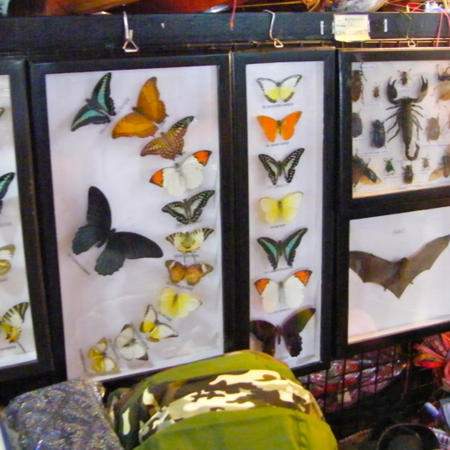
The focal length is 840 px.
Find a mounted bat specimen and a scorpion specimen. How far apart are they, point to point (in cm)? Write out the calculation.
Mounted bat specimen: at (398, 268), depth: about 123.0 cm
Scorpion specimen: at (405, 115), depth: about 117.8 cm
Gap in the image plane: about 21.8 cm
Depth gap = 123.0 - 117.8 = 5.2 cm
Total distance = sqrt(gap in the image plane^2 + depth gap^2) = sqrt(21.8^2 + 5.2^2) = 22.4 cm
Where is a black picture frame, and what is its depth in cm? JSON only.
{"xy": [54, 191], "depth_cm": 101.8}
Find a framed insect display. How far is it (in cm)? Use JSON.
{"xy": [135, 208], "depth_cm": 106.1}
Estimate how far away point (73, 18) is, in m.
1.013
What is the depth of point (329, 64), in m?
1.105
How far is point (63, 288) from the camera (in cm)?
105.2
